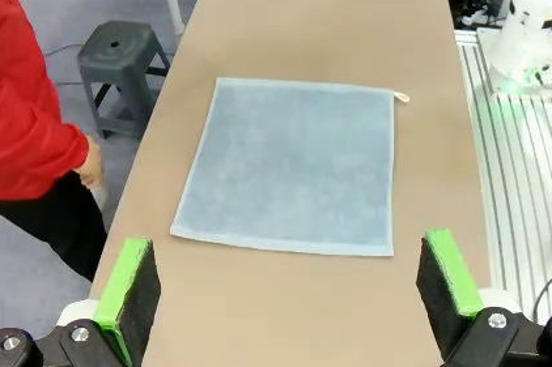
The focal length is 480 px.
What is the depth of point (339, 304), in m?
0.631
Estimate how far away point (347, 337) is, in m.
0.599
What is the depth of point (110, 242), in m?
0.701
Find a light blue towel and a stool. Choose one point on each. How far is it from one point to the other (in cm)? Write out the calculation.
Light blue towel: pixel (296, 167), depth ≈ 78.2 cm
Stool: pixel (126, 50), depth ≈ 166.9 cm
Gap across the image ≈ 69.5 cm
Depth gap = 166.9 - 78.2 = 88.7 cm
Total distance = √(gap across the image² + depth gap²) = √(69.5² + 88.7²) = 112.7 cm
